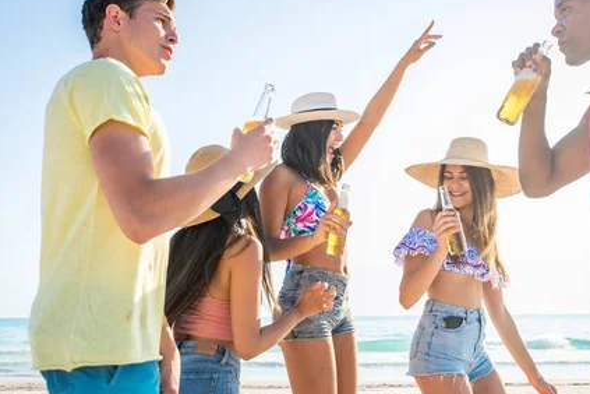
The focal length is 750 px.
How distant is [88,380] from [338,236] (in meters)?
2.22

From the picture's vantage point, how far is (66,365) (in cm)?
211

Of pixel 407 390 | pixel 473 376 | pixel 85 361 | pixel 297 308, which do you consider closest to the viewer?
pixel 85 361

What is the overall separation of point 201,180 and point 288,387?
12484mm

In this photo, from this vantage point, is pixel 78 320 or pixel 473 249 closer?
pixel 78 320

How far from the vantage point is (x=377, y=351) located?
26.5 metres

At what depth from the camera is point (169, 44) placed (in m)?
2.63

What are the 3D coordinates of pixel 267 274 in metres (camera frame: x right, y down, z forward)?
(-0.14, 0.39, 3.84)

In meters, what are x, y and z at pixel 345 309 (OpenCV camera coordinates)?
(0.30, 0.66, 4.44)

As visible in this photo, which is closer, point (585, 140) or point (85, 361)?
point (85, 361)

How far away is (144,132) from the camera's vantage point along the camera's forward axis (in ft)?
7.21

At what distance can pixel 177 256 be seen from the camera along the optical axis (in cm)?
355

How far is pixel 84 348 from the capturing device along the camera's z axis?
6.94 ft

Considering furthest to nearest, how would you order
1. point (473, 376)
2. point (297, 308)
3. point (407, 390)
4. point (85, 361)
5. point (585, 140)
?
1. point (407, 390)
2. point (473, 376)
3. point (297, 308)
4. point (585, 140)
5. point (85, 361)

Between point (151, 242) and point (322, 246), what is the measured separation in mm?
2204

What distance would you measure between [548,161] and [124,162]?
72.0 inches

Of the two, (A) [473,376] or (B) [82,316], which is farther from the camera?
(A) [473,376]

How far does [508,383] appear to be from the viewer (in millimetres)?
14129

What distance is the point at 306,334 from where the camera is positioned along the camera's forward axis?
13.8 ft

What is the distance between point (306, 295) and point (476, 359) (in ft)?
4.52

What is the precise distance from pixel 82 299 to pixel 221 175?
53 centimetres

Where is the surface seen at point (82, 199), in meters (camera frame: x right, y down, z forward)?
(-0.61, 0.01, 2.21)

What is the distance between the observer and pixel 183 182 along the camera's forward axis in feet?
7.11
